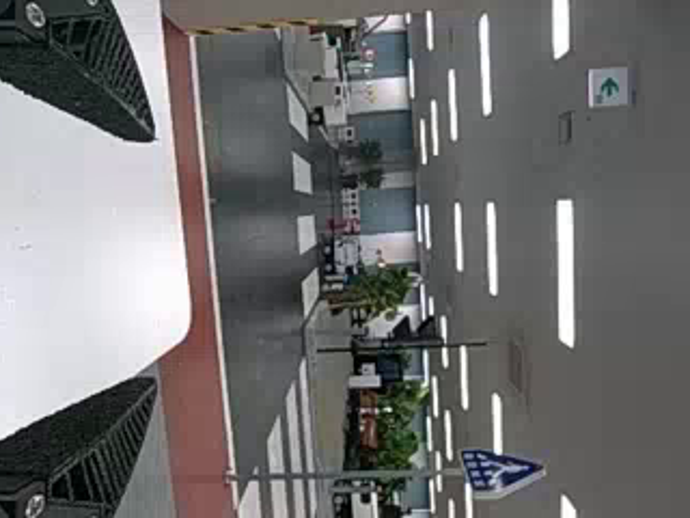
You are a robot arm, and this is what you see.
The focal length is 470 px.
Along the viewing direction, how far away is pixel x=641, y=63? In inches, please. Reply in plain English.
The range from the camera to pixel x=641, y=63 is 108.8 in.
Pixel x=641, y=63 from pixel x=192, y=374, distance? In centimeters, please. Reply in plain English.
The direct distance between pixel x=641, y=63 and pixel x=192, y=374 works out to 326.5 cm.
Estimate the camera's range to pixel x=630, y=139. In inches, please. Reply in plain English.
Pixel x=630, y=139 is at a depth of 115.6 in.
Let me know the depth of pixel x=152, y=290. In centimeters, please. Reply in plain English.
The z-distance from the camera to pixel x=152, y=290 is 51.0 cm.
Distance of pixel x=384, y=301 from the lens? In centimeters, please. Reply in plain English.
From the viewpoint of this photo, pixel x=384, y=301 is 947.1 cm away.
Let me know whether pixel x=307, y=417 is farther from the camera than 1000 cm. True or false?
False
